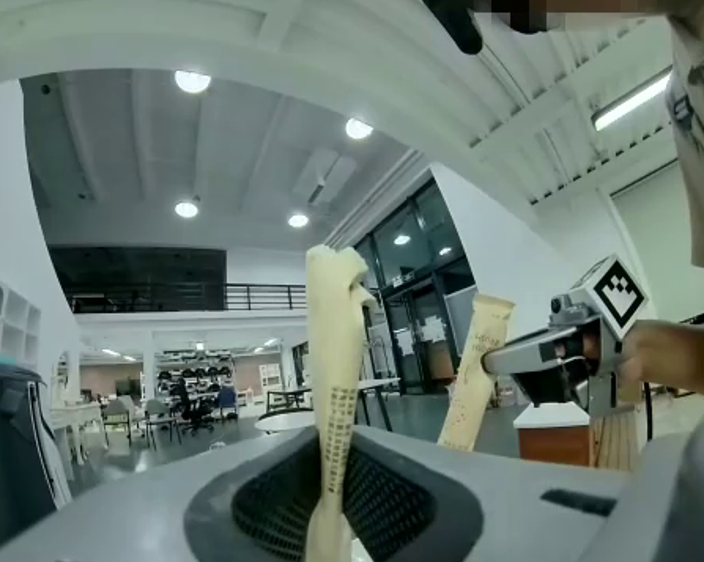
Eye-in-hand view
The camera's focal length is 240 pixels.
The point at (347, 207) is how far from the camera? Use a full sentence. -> In camera coordinates, the point at (347, 207) has a depth of 717.4 centimeters.
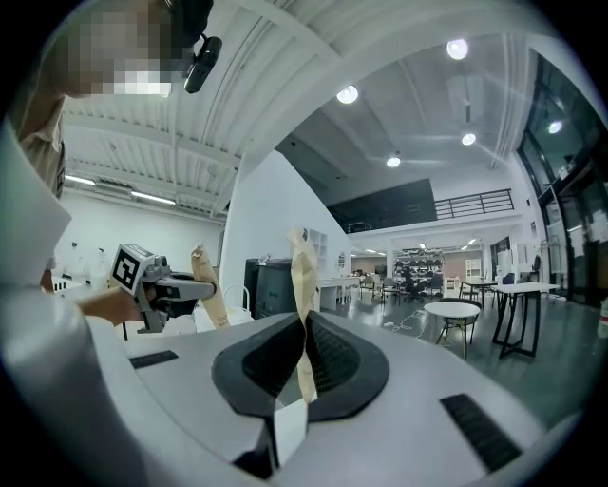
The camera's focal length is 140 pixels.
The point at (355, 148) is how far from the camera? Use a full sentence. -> In camera coordinates, the point at (355, 148) has a depth of 583.0 centimeters.
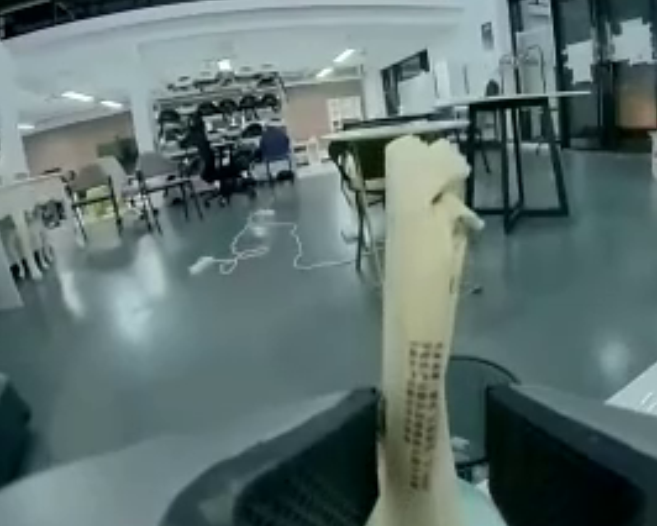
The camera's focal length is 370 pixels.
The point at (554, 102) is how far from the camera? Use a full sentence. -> In camera coordinates, the point at (554, 102) has a depth of 452.2 centimeters.
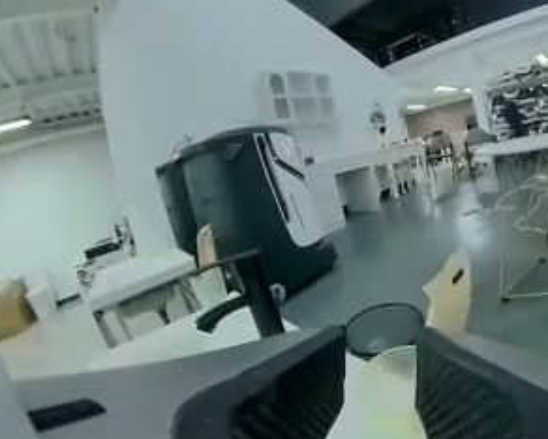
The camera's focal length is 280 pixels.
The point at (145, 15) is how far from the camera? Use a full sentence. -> In camera coordinates, the point at (145, 15) has a depth of 245.4 centimeters.
